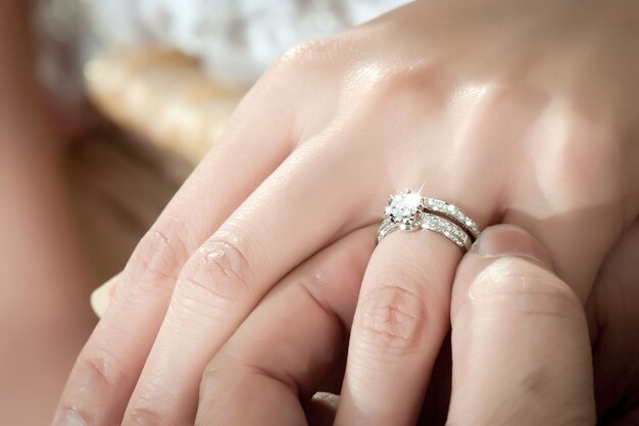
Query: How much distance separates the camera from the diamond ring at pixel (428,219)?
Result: 21 cm
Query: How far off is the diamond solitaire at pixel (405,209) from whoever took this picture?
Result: 21 cm
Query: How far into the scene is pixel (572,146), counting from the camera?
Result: 22 cm
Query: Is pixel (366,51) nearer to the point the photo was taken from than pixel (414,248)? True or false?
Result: False
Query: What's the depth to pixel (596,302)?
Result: 22 cm
